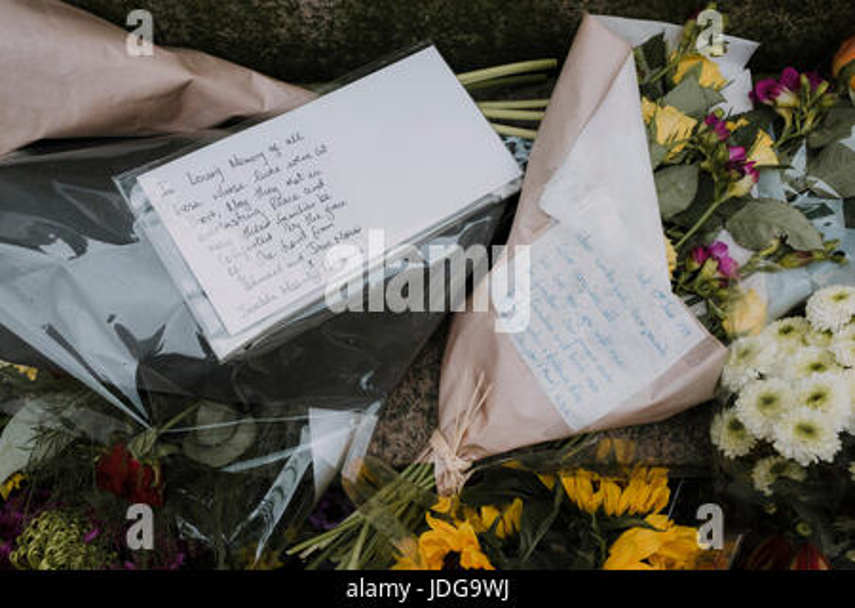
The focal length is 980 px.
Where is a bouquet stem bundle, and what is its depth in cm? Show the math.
Pixel: (371, 525)
Endpoints: (306, 569), (434, 479)
Span in the image = sqrt((434 - 306)^2 + (569 - 479)^2) = 156 px
True span ≈ 10.1 cm
Depth = focal length * true span / span in the image = 980 * 10.1 / 156 = 63.4 cm
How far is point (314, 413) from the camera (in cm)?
63.1
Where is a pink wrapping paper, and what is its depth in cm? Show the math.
Pixel: (498, 350)
Endpoints: (525, 445), (597, 19)
Span in the image = sqrt((597 - 525)^2 + (445 - 19)^2) = 432 px
True span ≈ 27.7 cm
Depth = focal length * true span / span in the image = 980 * 27.7 / 432 = 62.8 cm
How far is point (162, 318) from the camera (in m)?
0.582
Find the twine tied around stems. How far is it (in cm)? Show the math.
Pixel: (453, 443)
Endpoints: (439, 493), (481, 373)
Span in the image = sqrt((481 - 439)^2 + (493 - 373)^2) = 127 px
True span ≈ 8.4 cm
Depth = focal length * true span / span in the image = 980 * 8.4 / 127 = 64.8 cm
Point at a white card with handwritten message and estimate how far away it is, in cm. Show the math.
Pixel: (325, 185)
Endpoints: (181, 253), (481, 116)
Span in the image = sqrt((481 - 181)^2 + (253 - 116)^2) = 330 px
True span ≈ 20.8 cm
Depth = focal length * true span / span in the image = 980 * 20.8 / 330 = 61.8 cm
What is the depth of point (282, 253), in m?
0.600
